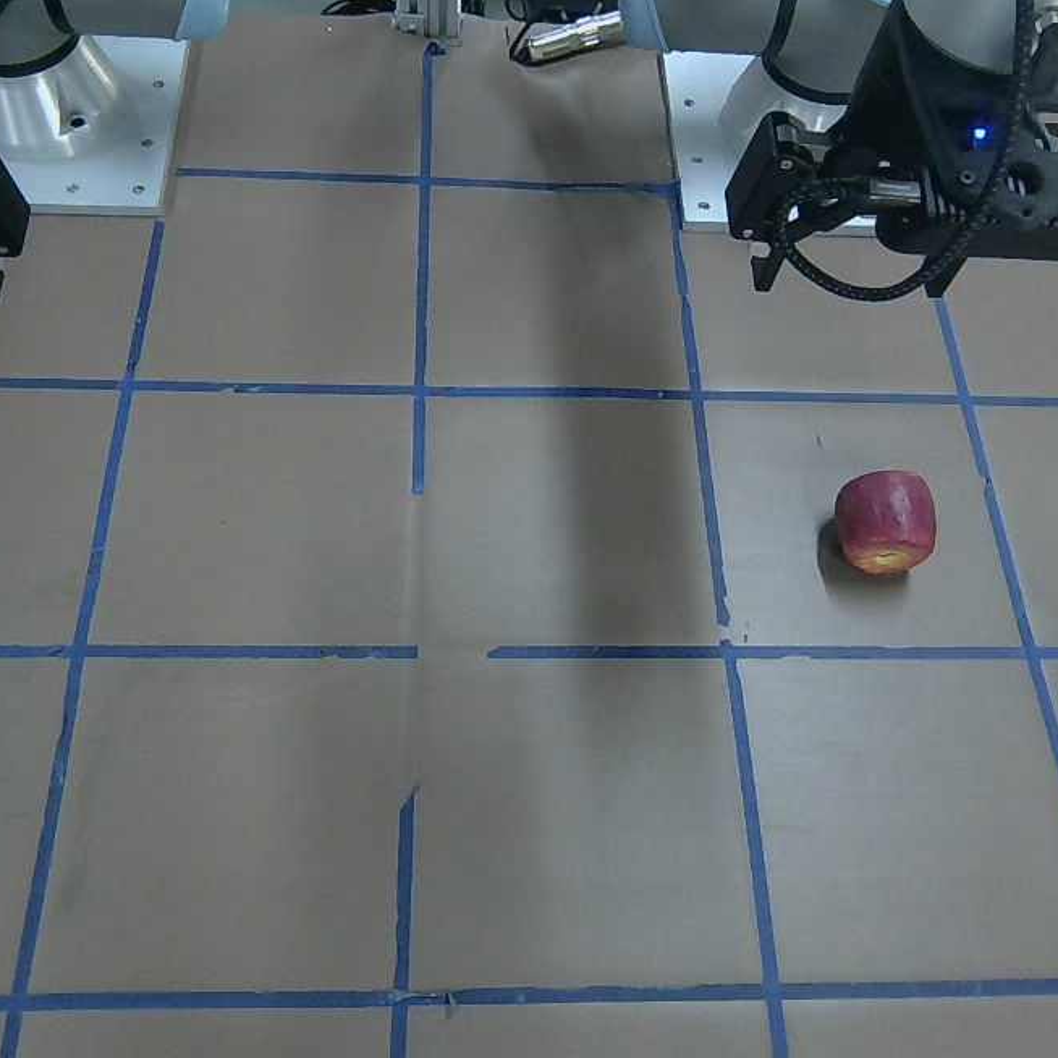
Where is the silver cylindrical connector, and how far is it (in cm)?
(591, 31), 117.2 cm
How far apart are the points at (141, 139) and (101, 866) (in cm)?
67.8
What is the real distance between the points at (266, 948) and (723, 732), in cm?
35.3
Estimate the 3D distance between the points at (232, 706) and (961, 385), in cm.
67.4
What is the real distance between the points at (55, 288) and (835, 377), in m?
0.70
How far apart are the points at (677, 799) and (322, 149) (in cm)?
69.7
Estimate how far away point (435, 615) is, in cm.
86.7
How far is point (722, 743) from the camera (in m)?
0.83
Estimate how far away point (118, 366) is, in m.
0.97
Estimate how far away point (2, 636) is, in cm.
84.3
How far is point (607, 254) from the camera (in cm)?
105.3
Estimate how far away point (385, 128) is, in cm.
112.1
